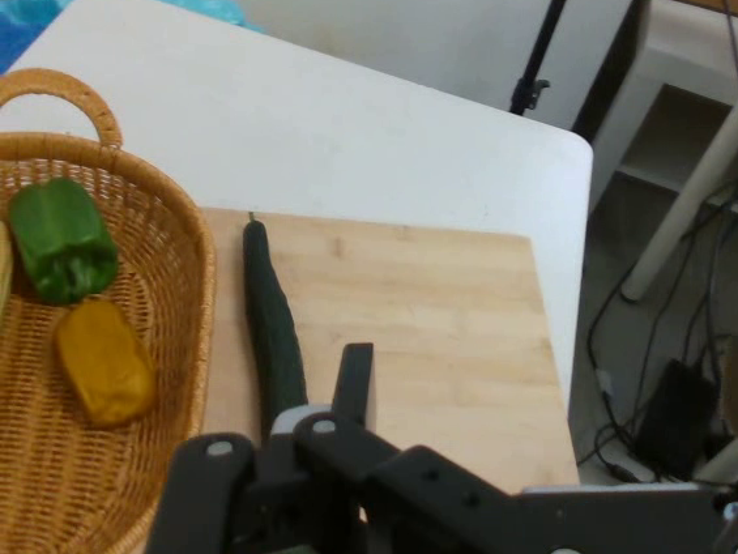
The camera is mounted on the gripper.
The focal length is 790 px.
1. If someone pokes the right side of the cucumber from the camera's perspective, does it slide farther or closer with respect to the green pepper at (x=65, y=243)?
[a] farther
[b] closer
b
2. Which side should I shove the green pepper at (x=65, y=243) from, right or left, so it slides out of the frame across the more distant side edge?
[a] left
[b] right
a
3. Reading the picture as a north-up map, is the green pepper at (x=65, y=243) further north than the cucumber?
[a] no
[b] yes
b
